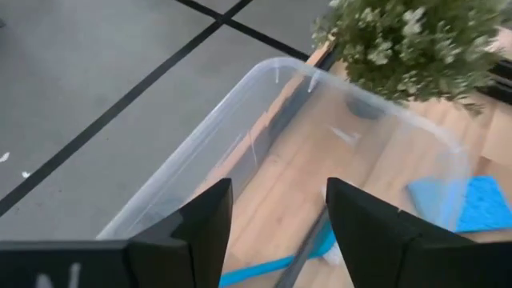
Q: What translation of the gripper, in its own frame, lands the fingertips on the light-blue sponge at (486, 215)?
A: 26.2cm to the right, then 12.7cm down, then 16.4cm forward.
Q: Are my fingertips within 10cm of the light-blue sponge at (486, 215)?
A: No.
